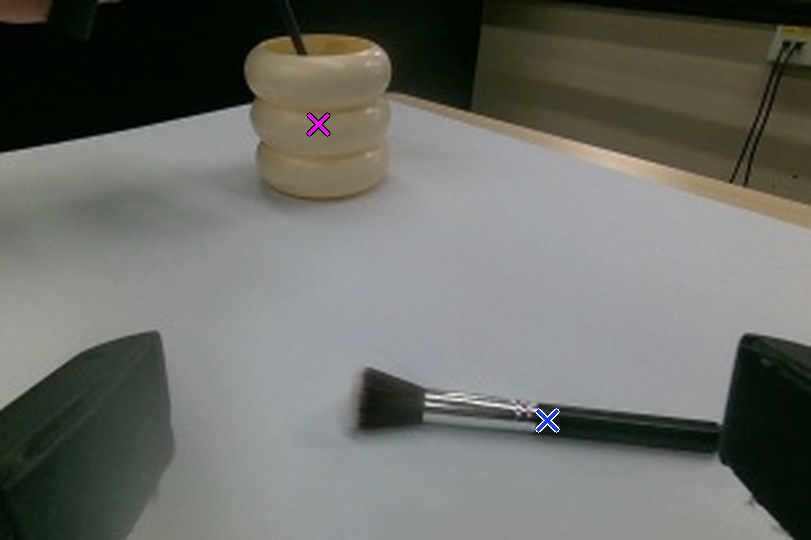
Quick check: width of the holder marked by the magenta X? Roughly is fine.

10 centimetres.

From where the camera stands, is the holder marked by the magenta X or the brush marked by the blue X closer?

The brush.

